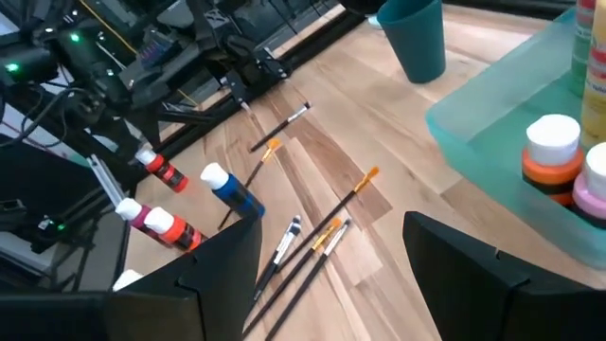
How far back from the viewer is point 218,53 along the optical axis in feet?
2.017

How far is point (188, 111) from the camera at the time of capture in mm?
672

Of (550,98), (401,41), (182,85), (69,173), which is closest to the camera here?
(550,98)

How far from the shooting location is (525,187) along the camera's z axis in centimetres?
21.6

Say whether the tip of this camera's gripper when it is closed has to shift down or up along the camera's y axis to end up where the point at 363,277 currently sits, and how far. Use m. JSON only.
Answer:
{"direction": "down", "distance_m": 0.086}

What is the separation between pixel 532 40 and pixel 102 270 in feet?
2.308

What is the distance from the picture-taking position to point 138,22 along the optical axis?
299.0 cm

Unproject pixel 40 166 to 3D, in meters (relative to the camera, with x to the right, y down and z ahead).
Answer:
(-2.141, -0.029, 2.411)

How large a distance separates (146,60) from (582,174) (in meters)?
1.292

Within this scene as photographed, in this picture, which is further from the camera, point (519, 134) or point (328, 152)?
point (328, 152)

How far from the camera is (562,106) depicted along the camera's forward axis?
0.313 m

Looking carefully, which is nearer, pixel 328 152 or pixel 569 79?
pixel 569 79

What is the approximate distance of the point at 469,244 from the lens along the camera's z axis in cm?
7.7

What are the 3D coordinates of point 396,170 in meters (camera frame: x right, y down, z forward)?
(0.104, 0.000, 0.364)

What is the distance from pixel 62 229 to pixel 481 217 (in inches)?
33.62

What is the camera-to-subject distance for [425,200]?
0.320 metres

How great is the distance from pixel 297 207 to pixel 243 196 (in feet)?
0.235

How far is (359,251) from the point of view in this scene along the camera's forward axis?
31.8 centimetres

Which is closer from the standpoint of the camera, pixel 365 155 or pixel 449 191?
pixel 449 191

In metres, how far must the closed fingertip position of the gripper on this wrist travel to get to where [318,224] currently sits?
0.263

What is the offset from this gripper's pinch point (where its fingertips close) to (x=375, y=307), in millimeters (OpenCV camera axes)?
(49, 105, 165)

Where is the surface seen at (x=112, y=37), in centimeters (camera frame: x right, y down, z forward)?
(-189.2, -127.4, 291.2)

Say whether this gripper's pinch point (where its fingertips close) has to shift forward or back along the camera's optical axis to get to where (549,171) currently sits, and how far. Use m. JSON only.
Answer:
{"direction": "forward", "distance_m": 0.091}

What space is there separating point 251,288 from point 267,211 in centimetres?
33.7

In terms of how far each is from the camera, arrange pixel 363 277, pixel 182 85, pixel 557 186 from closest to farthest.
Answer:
pixel 557 186
pixel 363 277
pixel 182 85

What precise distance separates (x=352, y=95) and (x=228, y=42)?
0.911 feet

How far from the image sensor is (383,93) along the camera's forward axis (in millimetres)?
475
